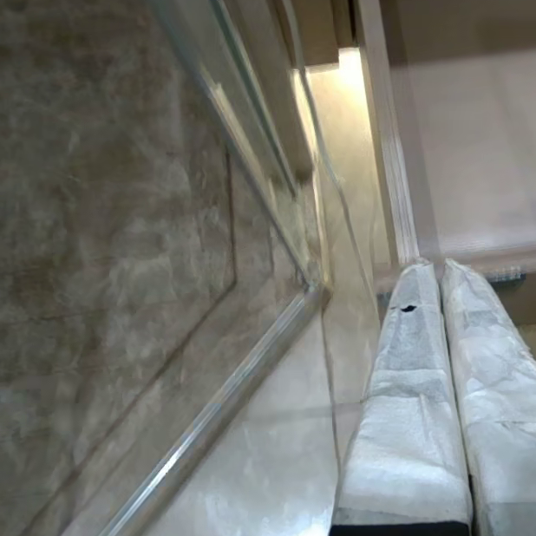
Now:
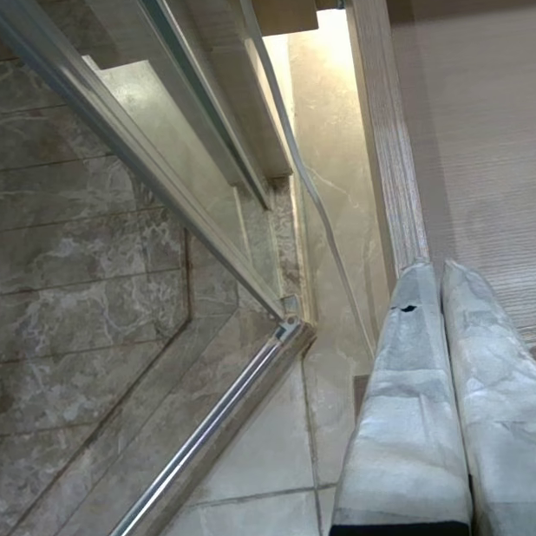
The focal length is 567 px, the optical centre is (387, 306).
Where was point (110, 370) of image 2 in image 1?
[175, 319]
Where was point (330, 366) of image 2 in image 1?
[343, 318]
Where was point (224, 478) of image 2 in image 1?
[263, 400]
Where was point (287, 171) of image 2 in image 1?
[310, 168]
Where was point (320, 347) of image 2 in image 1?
[335, 304]
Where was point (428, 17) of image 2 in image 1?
[420, 61]
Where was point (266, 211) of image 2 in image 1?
[295, 199]
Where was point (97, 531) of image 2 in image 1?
[169, 437]
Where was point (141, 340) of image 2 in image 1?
[198, 297]
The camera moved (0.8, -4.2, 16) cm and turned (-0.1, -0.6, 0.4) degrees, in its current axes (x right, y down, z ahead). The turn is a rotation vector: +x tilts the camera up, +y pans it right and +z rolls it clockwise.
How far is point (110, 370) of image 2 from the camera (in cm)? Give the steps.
Match in image 1: (175, 319)
Lens distortion: small
With the camera's turn undone = (175, 319) rotated by (0.1, 0.6, -0.4) degrees = (182, 319)
Disparity in x = 182 - 110 = 72 px
Pixels from centre = 182 - 387 = -205 px
Depth = (focal length * move right - pixels from centre * move ahead) / disparity = (567 * 0.8 - (-205) * 16) / 72 = (453.6 - (-3280)) / 72 = 3733.6 / 72 = 51.9 cm
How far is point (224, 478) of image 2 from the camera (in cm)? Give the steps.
Match in image 1: (263, 400)
Lens distortion: small
With the camera's turn undone = (263, 400) rotated by (0.1, 0.6, -0.4) degrees = (270, 400)
Disparity in y = 400 - 478 = -78 px
Pixels from centre = 400 - 306 = 94 px
Depth = (focal length * move down - pixels from centre * move ahead) / disparity = (567 * (-4.2) - 94 * 16) / (-78) = (-2381.4 - 1504) / (-78) = -3885.4 / (-78) = 49.8 cm
